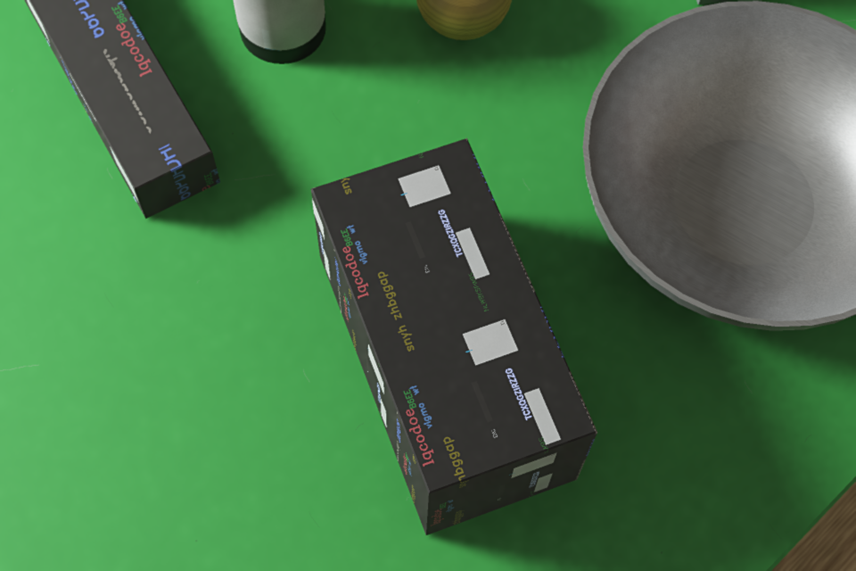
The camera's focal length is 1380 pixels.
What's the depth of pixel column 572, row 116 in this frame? roughly 804mm
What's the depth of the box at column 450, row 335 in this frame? roughly 658mm
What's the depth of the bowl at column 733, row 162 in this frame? roughly 789mm
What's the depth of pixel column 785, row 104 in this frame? roughly 795mm
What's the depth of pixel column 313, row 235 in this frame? roughly 771mm
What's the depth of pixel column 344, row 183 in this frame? roughly 690mm
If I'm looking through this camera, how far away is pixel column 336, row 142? roughly 795mm
